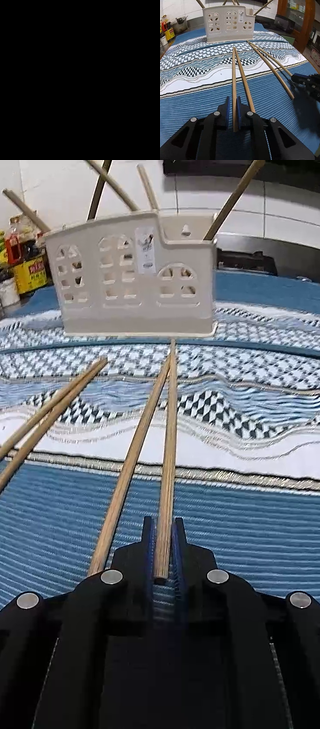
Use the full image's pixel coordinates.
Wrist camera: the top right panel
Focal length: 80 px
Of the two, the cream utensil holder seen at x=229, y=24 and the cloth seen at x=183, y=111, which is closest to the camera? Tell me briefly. The cloth.
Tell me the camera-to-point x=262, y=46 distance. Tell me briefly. Depth: 25.6 cm.
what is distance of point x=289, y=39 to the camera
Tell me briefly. Approximately 80.6 cm.
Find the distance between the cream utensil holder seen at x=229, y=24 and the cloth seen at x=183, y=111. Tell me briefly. My estimate is 28.2 cm.
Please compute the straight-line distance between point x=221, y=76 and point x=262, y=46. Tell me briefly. About 19.5 cm.
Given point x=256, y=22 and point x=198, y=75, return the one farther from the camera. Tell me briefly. Probably point x=256, y=22.
